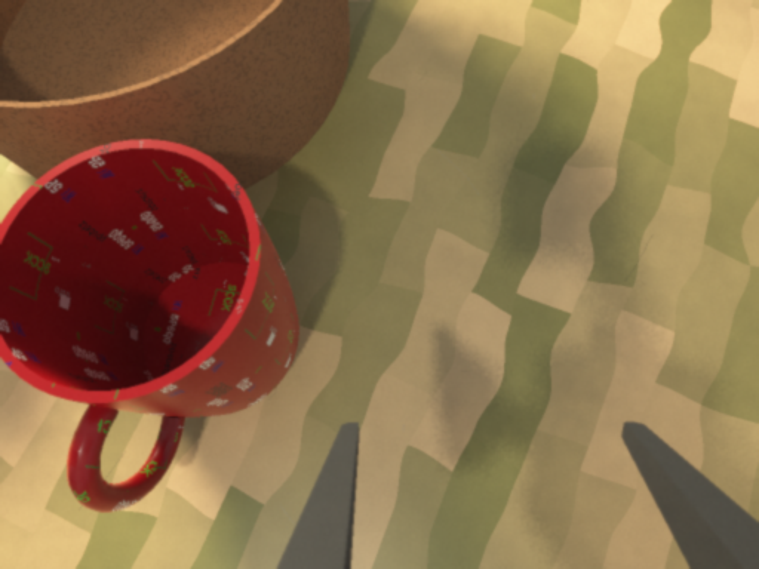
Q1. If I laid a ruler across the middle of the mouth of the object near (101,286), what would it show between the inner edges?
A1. 3.4 inches

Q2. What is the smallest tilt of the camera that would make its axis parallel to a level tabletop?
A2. 71 degrees

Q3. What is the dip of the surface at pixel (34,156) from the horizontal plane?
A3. 89 degrees

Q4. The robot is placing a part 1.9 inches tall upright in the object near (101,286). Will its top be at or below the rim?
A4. Yes

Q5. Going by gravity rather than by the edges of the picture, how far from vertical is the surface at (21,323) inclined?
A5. 0 degrees

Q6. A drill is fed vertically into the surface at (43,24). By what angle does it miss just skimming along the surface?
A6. 90 degrees

